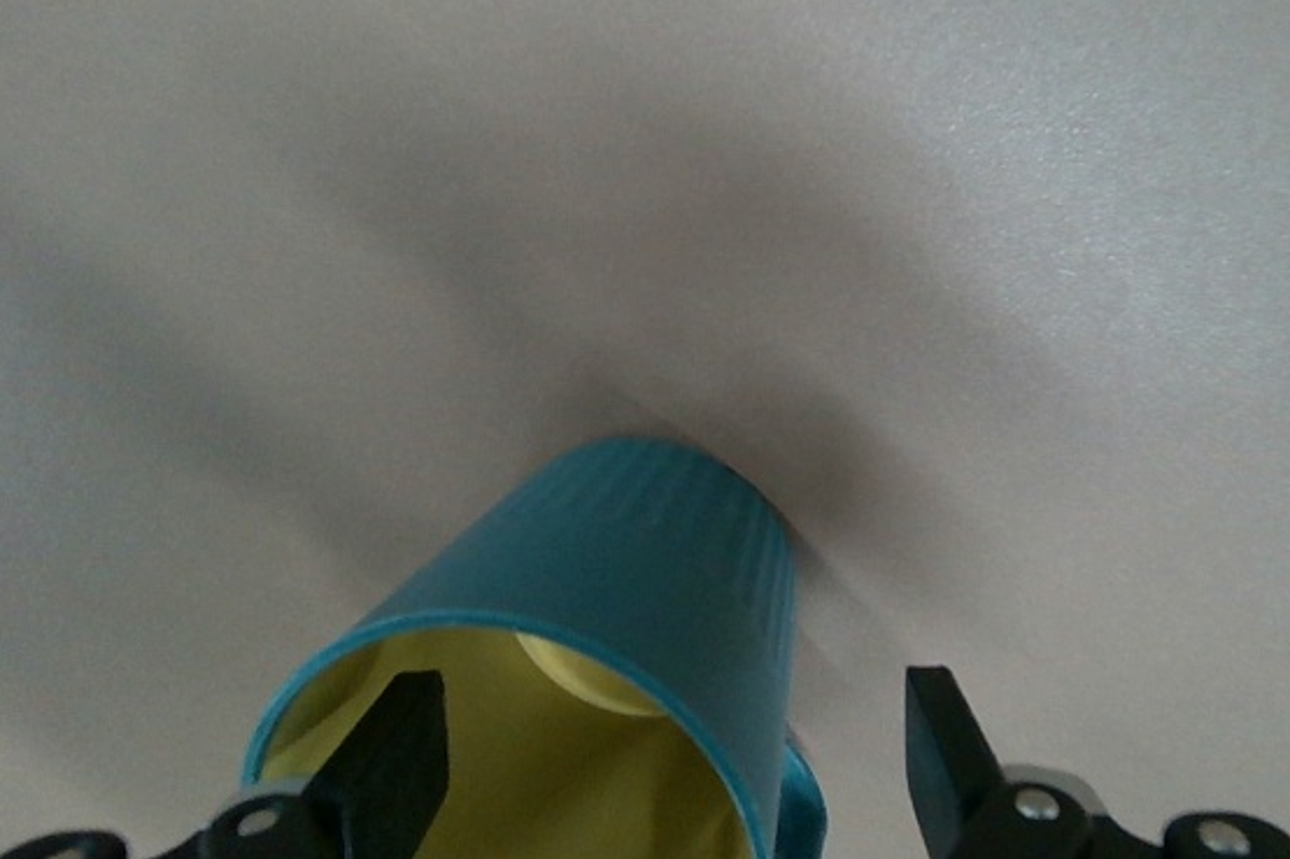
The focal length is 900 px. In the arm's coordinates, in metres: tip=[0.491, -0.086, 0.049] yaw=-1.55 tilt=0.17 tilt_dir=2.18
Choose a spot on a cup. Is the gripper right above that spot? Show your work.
Cup: pixel (648, 585)
Where the gripper would land: (718, 568)
Error right in the picture ≈ 0.000 m
Error up in the picture ≈ 0.028 m
Picture right, in the arm's axes = (cos(yaw), sin(yaw)) = (cos(-1.55), sin(-1.55)) = (0.021, -1.000)
Picture up, in the arm's axes = (-sin(yaw), cos(yaw)) = (1.000, 0.021)
Move = error right × picture right + error up × picture up = 0.000 × (0.021, -1.000) + 0.028 × (1.000, 0.021) = (0.028, 0.001) m
Goal = tip + move = (0.491, -0.086) + (0.028, 0.001) = (0.519, -0.085) m
Length of the move = √(0.028² + 0.001²) = 0.028 m
Lined up (within 0.02 m)? 0.028 ≥ 0.02, so no
